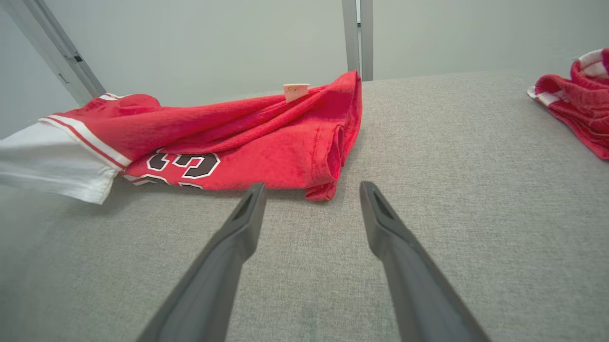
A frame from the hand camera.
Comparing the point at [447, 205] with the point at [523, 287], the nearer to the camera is the point at [523, 287].
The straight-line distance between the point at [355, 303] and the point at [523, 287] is four inches.
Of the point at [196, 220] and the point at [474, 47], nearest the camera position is the point at [196, 220].
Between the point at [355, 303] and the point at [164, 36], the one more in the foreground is the point at [355, 303].
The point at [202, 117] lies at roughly ten inches from the camera.
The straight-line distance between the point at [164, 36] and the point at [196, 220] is thirty-one inches.
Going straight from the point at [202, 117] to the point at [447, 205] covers ten inches.
